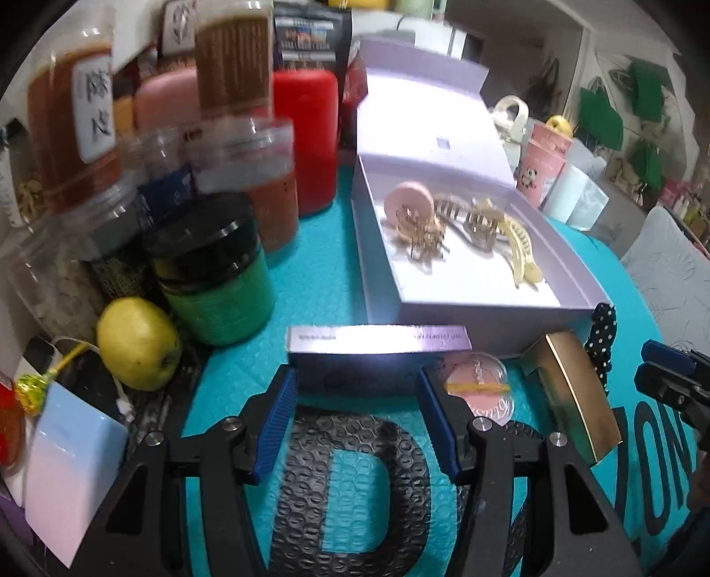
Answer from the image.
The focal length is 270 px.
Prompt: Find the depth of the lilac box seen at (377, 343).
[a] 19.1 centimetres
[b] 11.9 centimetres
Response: [b] 11.9 centimetres

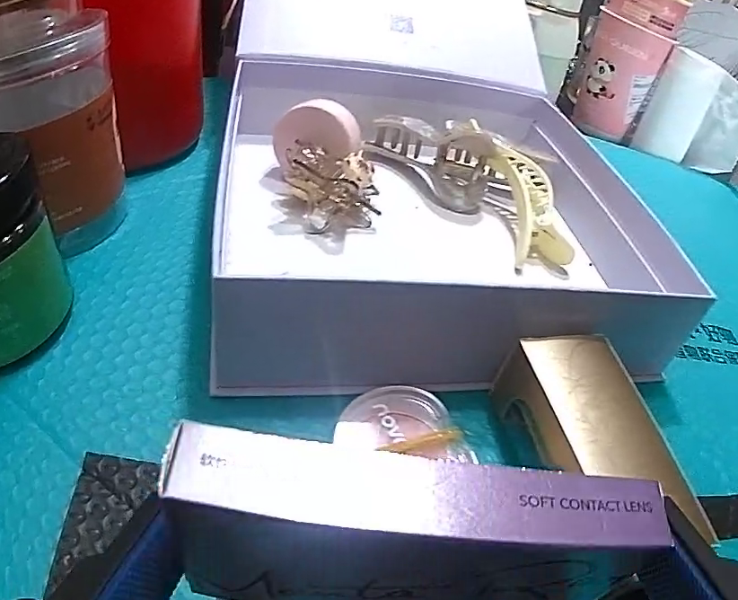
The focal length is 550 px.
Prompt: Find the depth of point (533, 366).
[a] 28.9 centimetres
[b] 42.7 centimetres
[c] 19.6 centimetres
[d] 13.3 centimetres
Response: [c] 19.6 centimetres

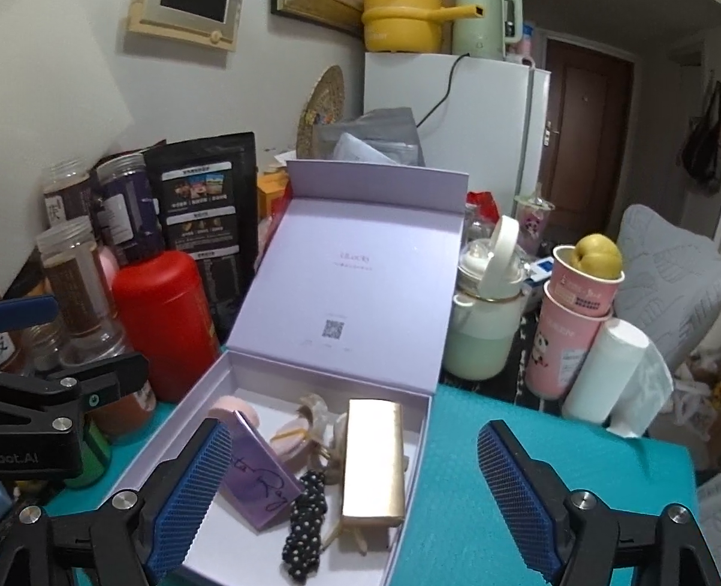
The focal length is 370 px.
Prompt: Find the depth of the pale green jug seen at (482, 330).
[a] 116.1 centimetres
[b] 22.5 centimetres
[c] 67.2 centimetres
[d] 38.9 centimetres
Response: [d] 38.9 centimetres

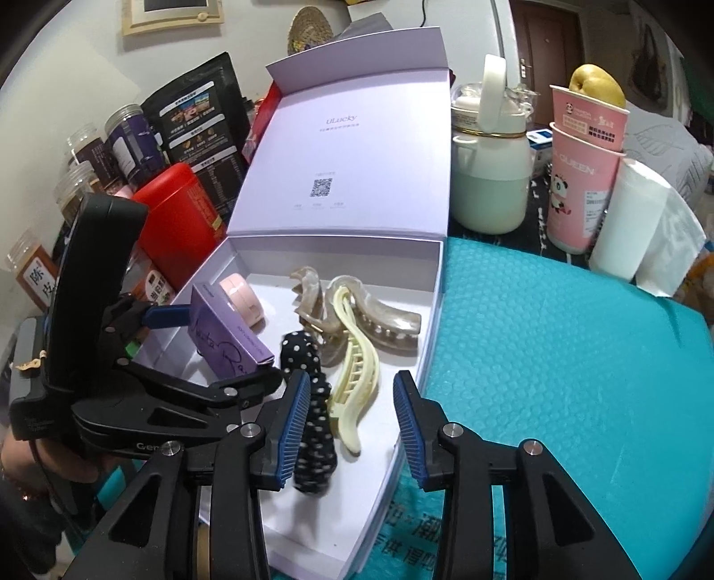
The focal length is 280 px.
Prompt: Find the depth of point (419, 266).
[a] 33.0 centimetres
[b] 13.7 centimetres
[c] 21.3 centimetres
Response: [c] 21.3 centimetres

